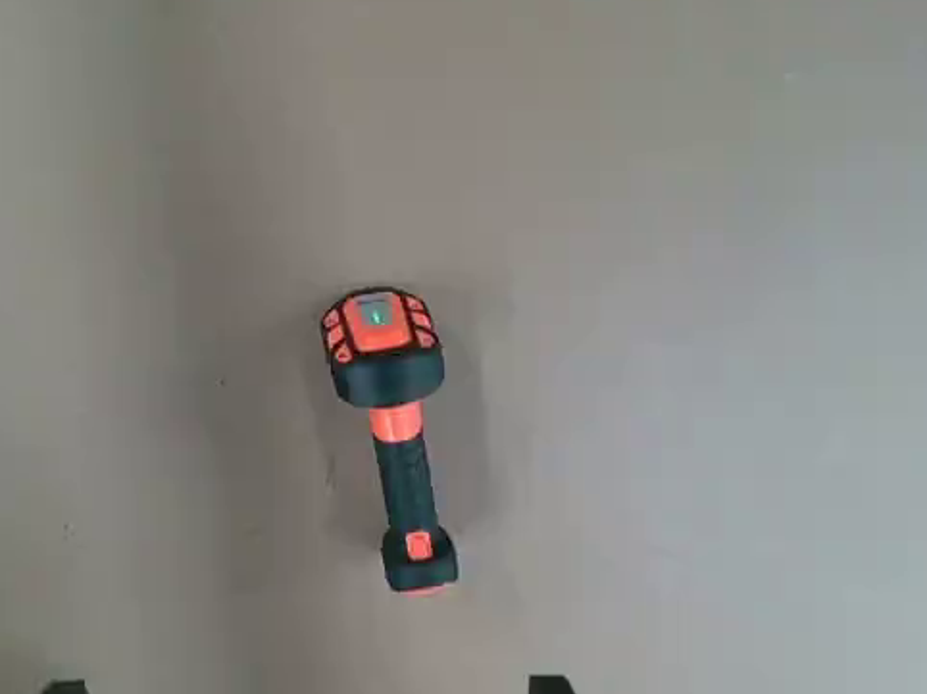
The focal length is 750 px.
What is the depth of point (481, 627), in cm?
55.4
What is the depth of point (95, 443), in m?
0.525
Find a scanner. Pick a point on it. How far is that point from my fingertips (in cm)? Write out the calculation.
Where the fingertips would meet: at (315, 681), depth ≈ 15.6 cm
Scanner: at (391, 427), depth ≈ 45.5 cm
Ahead = object depth - fingertip depth = 45.5 - 15.6 = 29.9 cm
Right of the fingertips ≈ 3.0 cm
Down from the fingertips ≈ -5.0 cm
Total distance = √(ahead² + right² + down²) = √(29.9² + 3.0² + (-5.0)²) = 30.5 cm
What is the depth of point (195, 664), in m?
0.553
